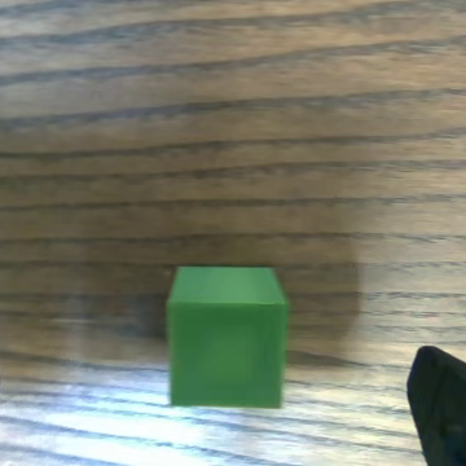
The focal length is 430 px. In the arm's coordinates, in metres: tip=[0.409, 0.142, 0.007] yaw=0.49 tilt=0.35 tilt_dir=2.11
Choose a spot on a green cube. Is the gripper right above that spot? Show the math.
Green cube: pixel (227, 334)
Going straight down, the gripper lands at: (201, 367)
Gap right in the picture ≈ 0.006 m
Gap up in the picture ≈ 0.008 m
Picture right, in the arm's axes = (cos(yaw), sin(yaw)) = (cos(0.49), sin(0.49)) = (0.882, 0.471)
Picture up, in the arm's axes = (-sin(yaw), cos(yaw)) = (-0.471, 0.882)
Move = gap right · picture right + gap up · picture up = 0.006 · (0.882, 0.471) + 0.008 · (-0.471, 0.882) = (0.002, 0.010) m
New position = tip + move = (0.409, 0.142) + (0.002, 0.010) = (0.411, 0.152) m
Distance to move = √(0.002² + 0.010²) = 0.010 m
Lined up (within 0.02 m)? 0.010 < 0.02, so yes
